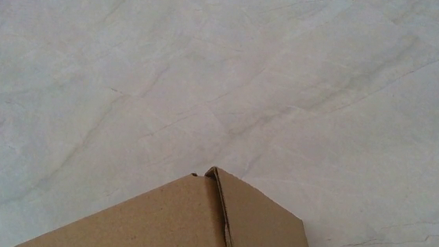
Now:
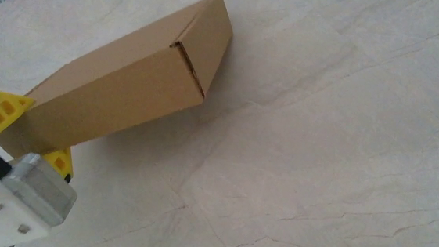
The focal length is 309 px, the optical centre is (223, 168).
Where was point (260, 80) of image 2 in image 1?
[303, 81]
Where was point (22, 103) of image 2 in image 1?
moved
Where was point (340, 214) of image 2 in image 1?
[422, 237]
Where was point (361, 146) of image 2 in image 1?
out of view
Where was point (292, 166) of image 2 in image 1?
[354, 181]
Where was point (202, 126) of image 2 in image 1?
[236, 138]
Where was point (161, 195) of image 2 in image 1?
hidden
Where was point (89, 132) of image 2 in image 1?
moved
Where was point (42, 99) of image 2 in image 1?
moved
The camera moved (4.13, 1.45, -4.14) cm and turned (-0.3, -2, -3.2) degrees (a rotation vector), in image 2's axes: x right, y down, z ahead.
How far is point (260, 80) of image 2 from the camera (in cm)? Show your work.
In image 1: (303, 81)
Lens distortion: small
Without the rotation = (303, 81) rotated by (0.3, 2, 3.2) degrees = (320, 83)
Shift in x = 320 − 260 = 60 px
Pixels from centre = 320 − 223 = 97 px
Depth = (focal length × move right − pixels from centre × move ahead) / shift = (309 × 4.13 − 97 × (-4.14)) / 60 = (1276.17 − (-401.58)) / 60 = 1677.75 / 60 = 28.0 cm
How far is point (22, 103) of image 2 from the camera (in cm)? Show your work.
In image 1: it moved, so can't triangulate
Depth by eye ≈ 24.4 cm
